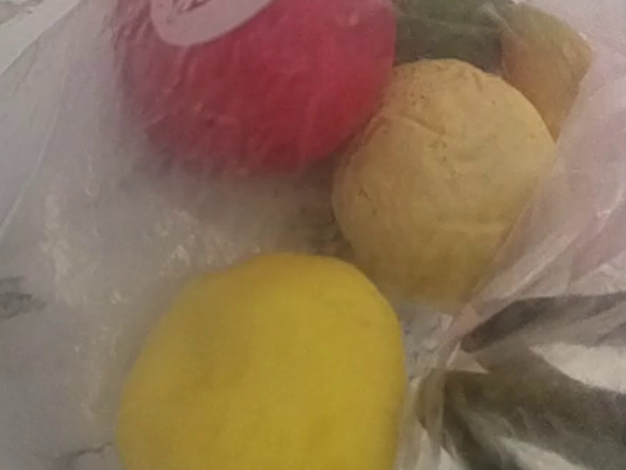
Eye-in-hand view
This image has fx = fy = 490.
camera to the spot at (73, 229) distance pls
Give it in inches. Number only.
4.9

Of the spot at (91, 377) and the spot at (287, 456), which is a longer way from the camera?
spot at (91, 377)

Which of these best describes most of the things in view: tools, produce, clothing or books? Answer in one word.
Produce

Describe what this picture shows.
Several rounded items that look like fruit or vegetables, in red, bright yellow, tan and green, are seen in or through cloudy, crinkled plastic.

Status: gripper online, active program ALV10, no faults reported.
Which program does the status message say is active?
The active program is ALV10.

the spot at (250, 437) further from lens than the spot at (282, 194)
no

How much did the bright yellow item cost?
Can't tell from the photo.

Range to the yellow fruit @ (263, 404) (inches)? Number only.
3.9

